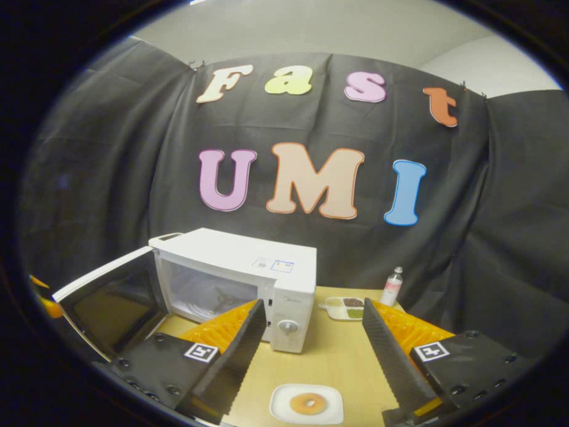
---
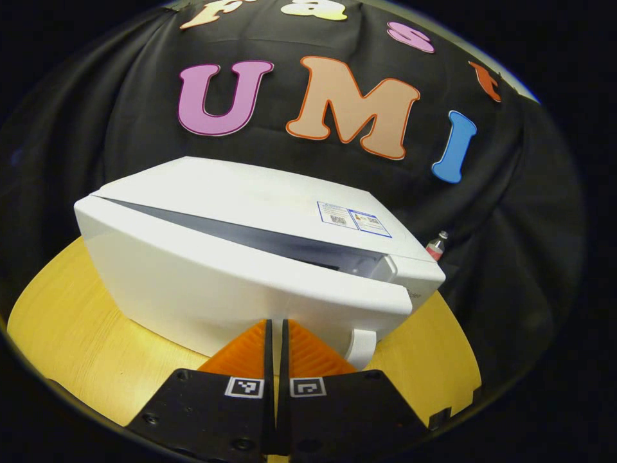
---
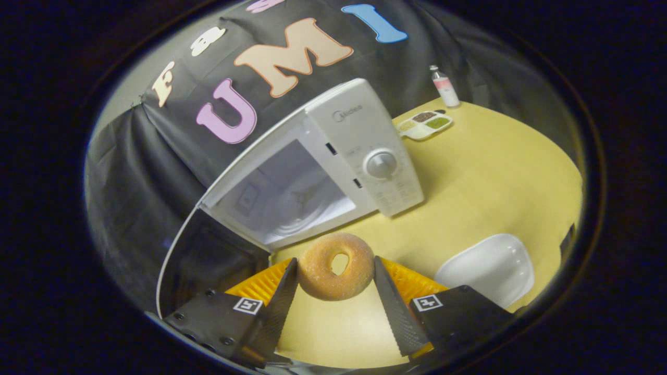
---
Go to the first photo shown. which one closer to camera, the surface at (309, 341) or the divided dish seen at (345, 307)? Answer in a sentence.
The closer one is the surface at (309, 341).
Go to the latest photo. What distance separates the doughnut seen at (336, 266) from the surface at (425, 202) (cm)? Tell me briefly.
Approximately 22.2 cm.
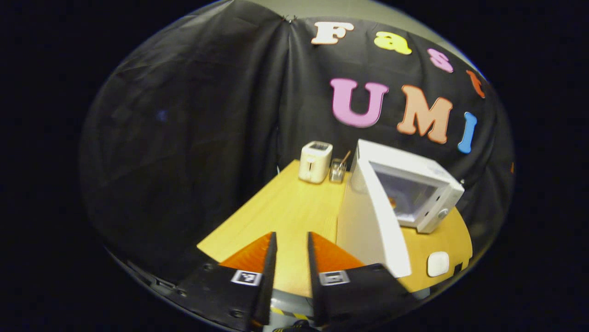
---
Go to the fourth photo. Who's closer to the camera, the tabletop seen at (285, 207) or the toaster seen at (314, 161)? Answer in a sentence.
That would be the tabletop.
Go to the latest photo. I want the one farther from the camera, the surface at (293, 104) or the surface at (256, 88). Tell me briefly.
the surface at (293, 104)
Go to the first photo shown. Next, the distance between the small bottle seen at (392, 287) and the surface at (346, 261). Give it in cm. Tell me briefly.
Roughly 23.5 cm.
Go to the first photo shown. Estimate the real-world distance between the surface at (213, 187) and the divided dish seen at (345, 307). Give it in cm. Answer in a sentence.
It comes to 77.7 cm.
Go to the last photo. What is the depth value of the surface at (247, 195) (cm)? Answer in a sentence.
Its depth is about 83.8 cm.
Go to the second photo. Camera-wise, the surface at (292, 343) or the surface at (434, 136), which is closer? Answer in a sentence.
I'd say the surface at (292, 343).
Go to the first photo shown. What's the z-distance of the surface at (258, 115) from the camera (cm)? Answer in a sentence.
I'd estimate 76.3 cm.
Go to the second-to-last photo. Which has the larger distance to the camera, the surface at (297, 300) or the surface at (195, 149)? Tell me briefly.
Farther: the surface at (195, 149)
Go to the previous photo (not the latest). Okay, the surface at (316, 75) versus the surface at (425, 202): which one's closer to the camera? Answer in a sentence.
The surface at (425, 202) is in front.
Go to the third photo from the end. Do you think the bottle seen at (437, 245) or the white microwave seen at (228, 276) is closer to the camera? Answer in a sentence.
The white microwave is closer.
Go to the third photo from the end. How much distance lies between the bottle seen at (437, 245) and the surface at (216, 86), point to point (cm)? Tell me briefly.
About 83.5 cm.
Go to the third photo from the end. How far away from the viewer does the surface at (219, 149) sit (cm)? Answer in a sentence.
That's 52.3 cm.
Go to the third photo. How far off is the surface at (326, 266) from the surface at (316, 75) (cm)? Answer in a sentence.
They're about 62.3 cm apart.
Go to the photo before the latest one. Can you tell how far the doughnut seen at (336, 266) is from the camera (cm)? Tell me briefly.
About 29.2 cm.
